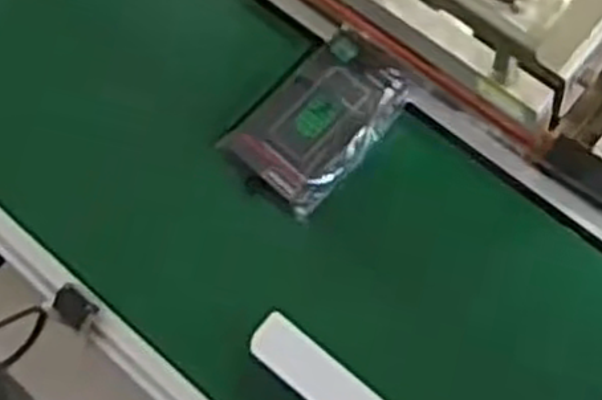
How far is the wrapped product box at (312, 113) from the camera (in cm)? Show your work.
Endpoints: (383, 55), (259, 184)
Real size: about 14.3 cm
Apparent size = sqrt((383 - 259)^2 + (184 - 55)^2) = 179 px
Focal length: about 960 px
Depth = focal length * real size / apparent size = 960 * 14.3 / 179 = 76.7 cm
